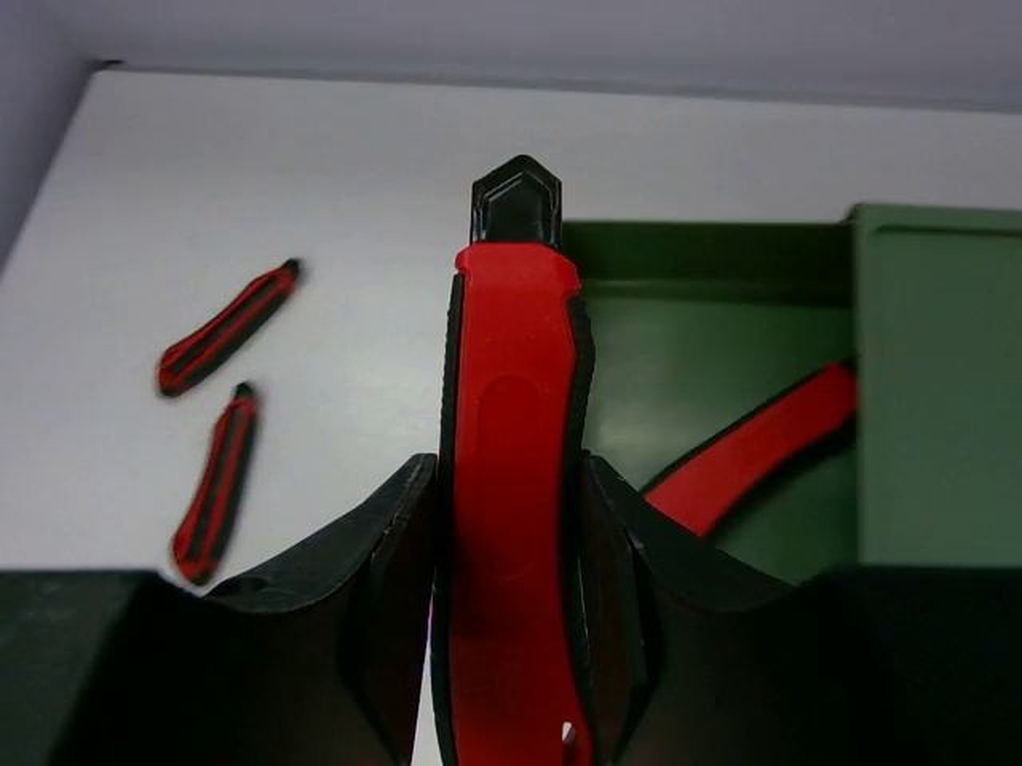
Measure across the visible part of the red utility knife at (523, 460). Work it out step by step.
Physical size: about 2.9 cm
Opposite edges: (442, 460), (577, 461)
Apparent size = sqrt((577 - 442)^2 + (461 - 460)^2) = 135 px
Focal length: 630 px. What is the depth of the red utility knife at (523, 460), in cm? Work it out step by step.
Distance = focal length * physical size / apparent size = 630 * 2.9 / 135 = 13.5 cm
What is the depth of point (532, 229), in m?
0.139
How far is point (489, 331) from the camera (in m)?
0.134
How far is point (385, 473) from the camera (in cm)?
48.1
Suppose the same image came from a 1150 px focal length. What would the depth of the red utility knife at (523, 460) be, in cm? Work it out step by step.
Distance = focal length * physical size / apparent size = 1150 * 2.9 / 135 = 24.7 cm
